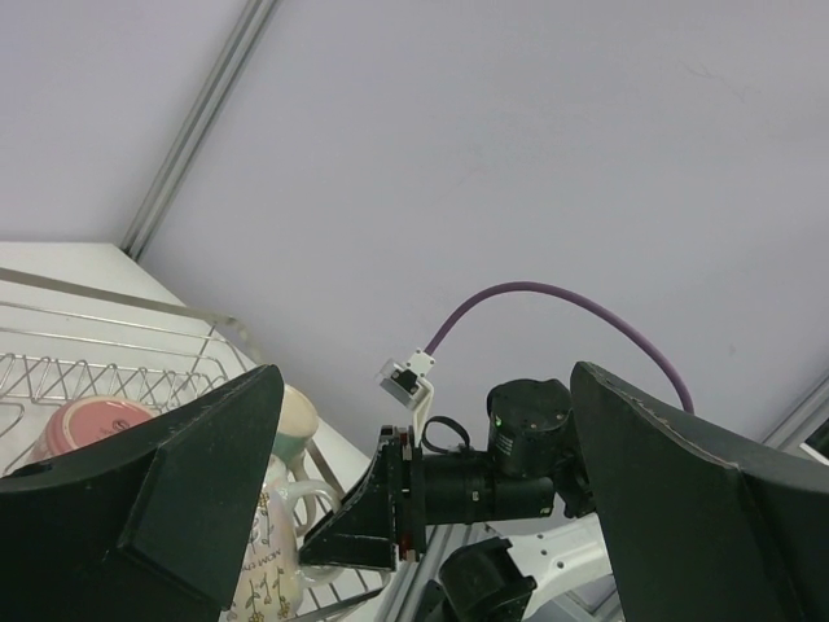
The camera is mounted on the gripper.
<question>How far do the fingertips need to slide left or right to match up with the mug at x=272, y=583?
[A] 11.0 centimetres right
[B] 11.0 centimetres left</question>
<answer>[B] 11.0 centimetres left</answer>
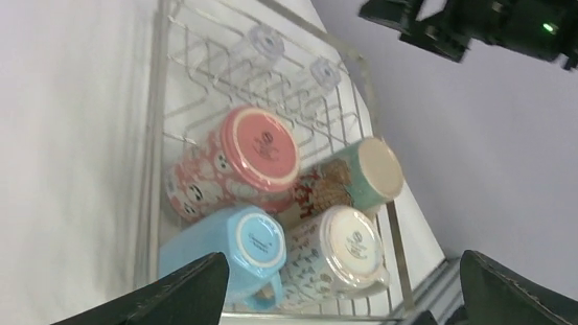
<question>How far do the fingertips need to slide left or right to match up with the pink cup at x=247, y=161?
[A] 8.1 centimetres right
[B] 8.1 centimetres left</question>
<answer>[B] 8.1 centimetres left</answer>
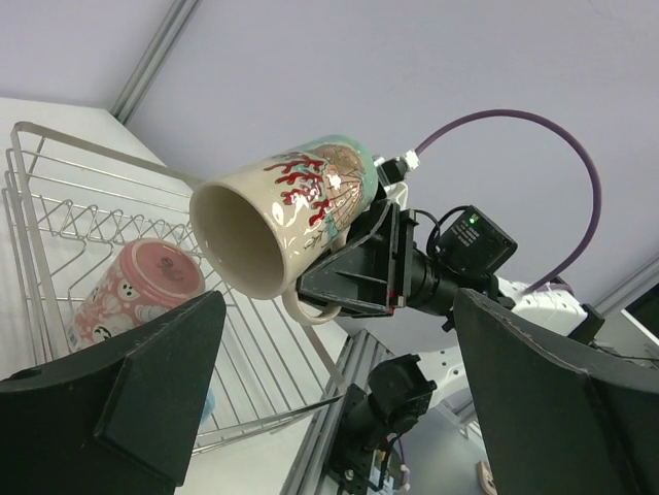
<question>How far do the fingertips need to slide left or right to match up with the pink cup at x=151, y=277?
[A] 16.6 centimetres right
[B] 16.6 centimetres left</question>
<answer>[B] 16.6 centimetres left</answer>
